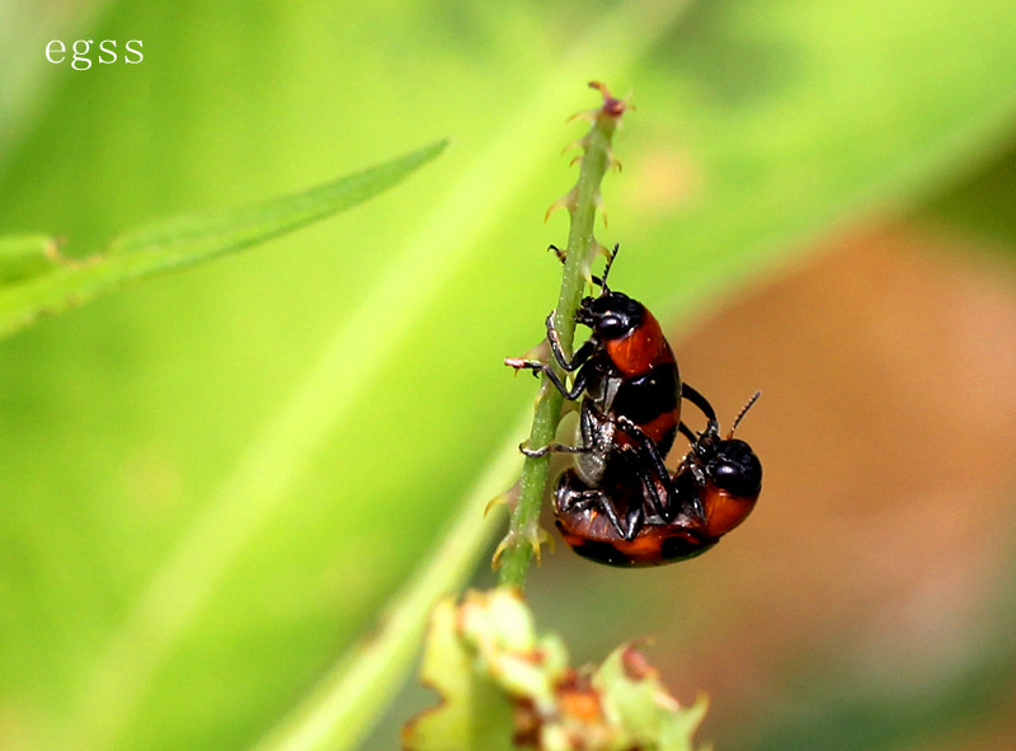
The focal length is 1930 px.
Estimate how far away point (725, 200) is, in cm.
8.3
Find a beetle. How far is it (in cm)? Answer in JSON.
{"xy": [620, 400], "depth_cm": 7.1}
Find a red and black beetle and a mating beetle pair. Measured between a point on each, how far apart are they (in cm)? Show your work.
Red and black beetle: at (688, 503), depth ≈ 7.5 cm
Mating beetle pair: at (640, 442), depth ≈ 7.2 cm
Difference in the image plane ≈ 0.3 cm
Depth difference = 7.5 − 7.2 = 0.3 cm
Straight-line distance = √(difference in the image plane² + depth difference²) = √(0.3² + 0.3²) = 0.4 cm
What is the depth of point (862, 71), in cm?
8.5
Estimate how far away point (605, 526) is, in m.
0.07
